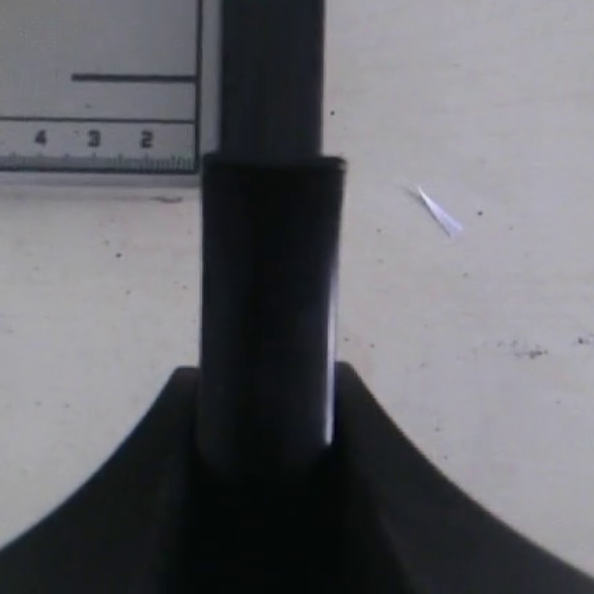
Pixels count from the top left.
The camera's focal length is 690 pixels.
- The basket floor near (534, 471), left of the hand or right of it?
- This photo doesn't show any basket floor.
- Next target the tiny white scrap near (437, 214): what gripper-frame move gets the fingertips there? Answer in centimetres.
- Looks like 4 cm right, 2 cm up and 5 cm forward.
